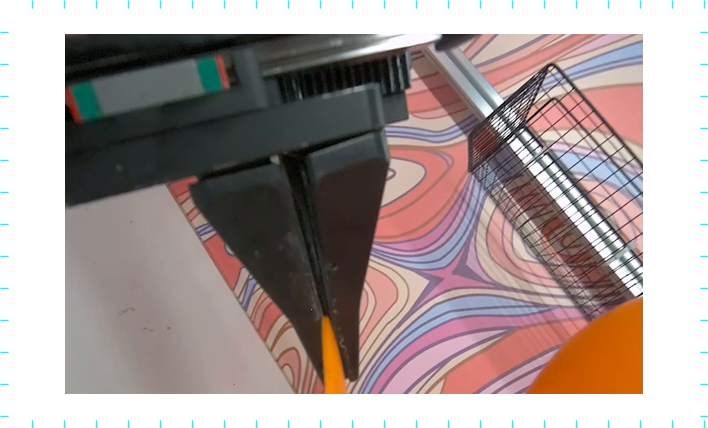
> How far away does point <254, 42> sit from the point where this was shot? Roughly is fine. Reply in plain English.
From the viewpoint of this photo, point <254, 42> is 8 cm away.
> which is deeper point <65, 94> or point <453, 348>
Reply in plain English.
Checking point <65, 94> against point <453, 348>, the farther from the camera turns out to be point <453, 348>.
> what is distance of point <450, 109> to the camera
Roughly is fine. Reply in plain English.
The camera is separated from point <450, 109> by 58 cm.
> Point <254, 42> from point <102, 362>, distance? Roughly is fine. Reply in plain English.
The actual distance between point <254, 42> and point <102, 362> is close to 35 cm.
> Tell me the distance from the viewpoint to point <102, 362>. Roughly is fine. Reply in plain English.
The depth of point <102, 362> is 32 cm.
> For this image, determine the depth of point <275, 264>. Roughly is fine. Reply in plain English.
Point <275, 264> has a depth from the camera of 9 cm.
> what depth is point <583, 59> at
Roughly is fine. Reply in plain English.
Looking through the camera, point <583, 59> is about 56 cm away.
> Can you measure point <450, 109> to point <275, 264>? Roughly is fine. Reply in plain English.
The 3D distance between point <450, 109> and point <275, 264> comes to 54 cm.
